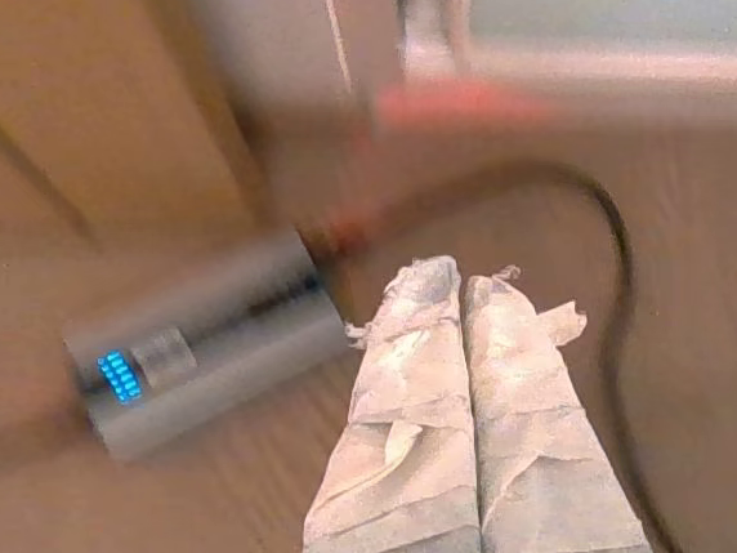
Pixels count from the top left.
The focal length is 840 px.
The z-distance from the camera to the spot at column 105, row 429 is 26.2 inches.
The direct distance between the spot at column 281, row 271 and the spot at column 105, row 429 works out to 7.6 inches.
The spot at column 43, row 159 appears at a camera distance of 25.5 inches.
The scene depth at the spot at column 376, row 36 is 27.4 inches.
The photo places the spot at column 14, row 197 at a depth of 28.0 inches.
